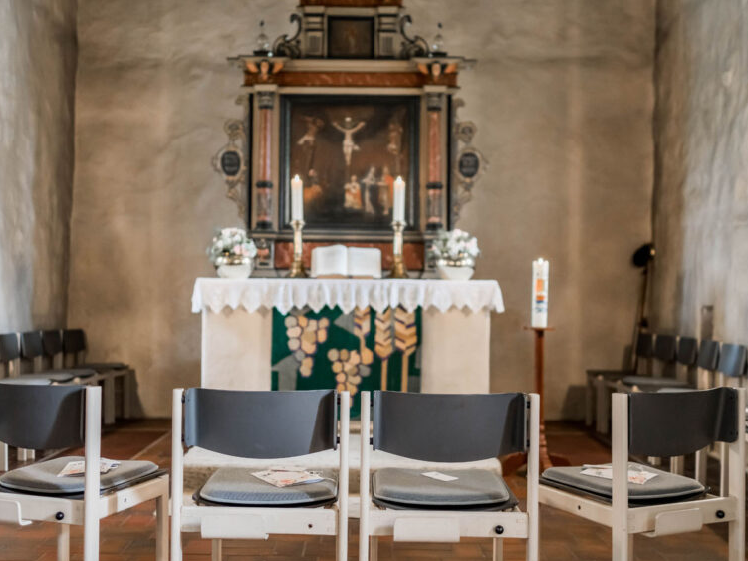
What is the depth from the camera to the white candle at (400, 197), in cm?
576.0
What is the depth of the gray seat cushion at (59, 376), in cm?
618.0
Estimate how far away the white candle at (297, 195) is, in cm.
575.0
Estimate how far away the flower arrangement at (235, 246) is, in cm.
582.8
